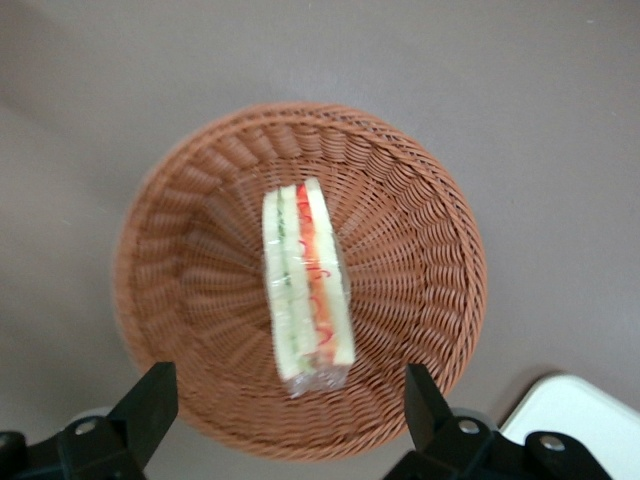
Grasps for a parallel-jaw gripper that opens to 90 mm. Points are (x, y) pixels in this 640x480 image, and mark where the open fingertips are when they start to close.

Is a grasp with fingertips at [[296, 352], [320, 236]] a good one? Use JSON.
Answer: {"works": false, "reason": "finger_hits_object"}

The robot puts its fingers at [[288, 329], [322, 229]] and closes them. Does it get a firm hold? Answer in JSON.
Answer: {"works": false, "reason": "finger_hits_object"}

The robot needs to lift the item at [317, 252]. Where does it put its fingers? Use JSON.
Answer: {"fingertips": [[252, 291], [357, 268]]}

